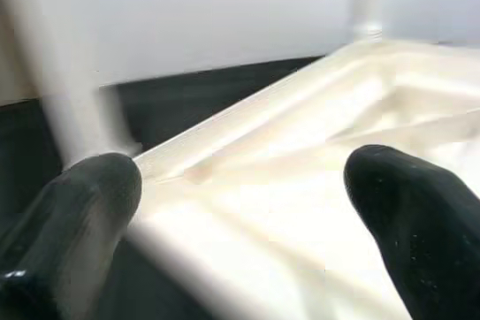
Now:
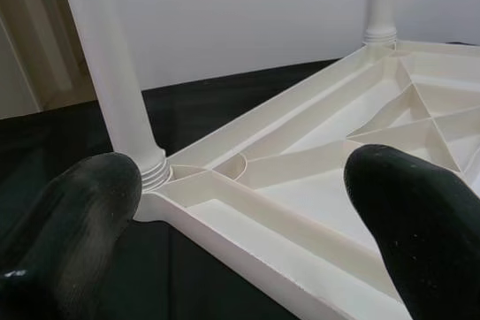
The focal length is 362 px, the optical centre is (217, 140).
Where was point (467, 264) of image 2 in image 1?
on the gripper
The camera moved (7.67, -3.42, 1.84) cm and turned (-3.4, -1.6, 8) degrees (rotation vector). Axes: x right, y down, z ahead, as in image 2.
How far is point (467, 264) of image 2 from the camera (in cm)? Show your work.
In image 1: it moves with the camera, so can't triangulate
Depth by eye ≈ 5.9 cm
